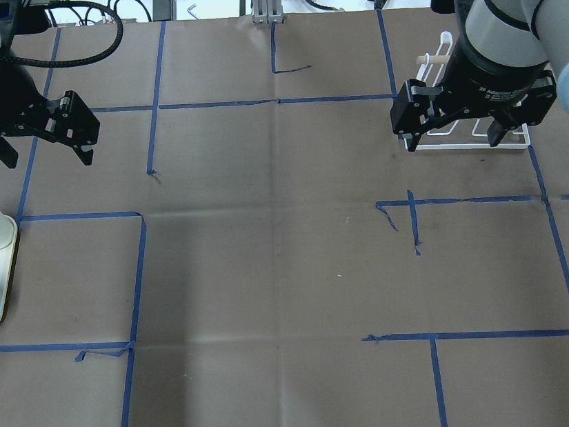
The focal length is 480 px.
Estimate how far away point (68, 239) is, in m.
0.883
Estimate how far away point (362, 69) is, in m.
1.004
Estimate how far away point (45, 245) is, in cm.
87.5
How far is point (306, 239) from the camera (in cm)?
85.8
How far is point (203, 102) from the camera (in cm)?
99.1
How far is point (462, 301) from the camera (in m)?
0.797
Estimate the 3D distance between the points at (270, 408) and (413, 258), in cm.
34.6
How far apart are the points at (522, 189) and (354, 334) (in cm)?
41.1
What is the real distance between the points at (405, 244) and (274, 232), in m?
0.231
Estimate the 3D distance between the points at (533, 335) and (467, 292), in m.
0.116
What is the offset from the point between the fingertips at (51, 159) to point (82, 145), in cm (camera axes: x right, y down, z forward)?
5.0, -1.0, -3.6
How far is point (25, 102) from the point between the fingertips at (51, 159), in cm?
12.5
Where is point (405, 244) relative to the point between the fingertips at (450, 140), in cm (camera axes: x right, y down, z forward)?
3.2, 13.7, 28.7
